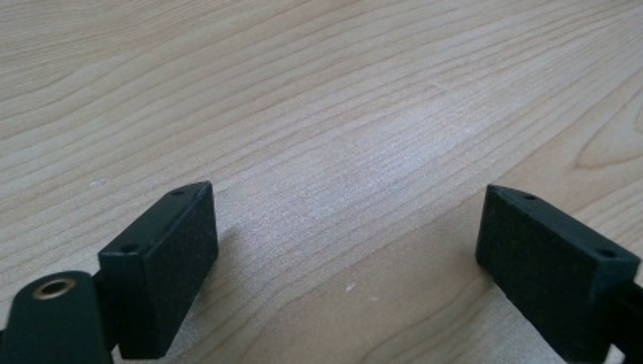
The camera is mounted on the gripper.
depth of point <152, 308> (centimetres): 6.0
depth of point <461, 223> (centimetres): 11.2
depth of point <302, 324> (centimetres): 9.6
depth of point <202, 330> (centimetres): 9.5
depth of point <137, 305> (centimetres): 5.9
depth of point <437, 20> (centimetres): 16.0
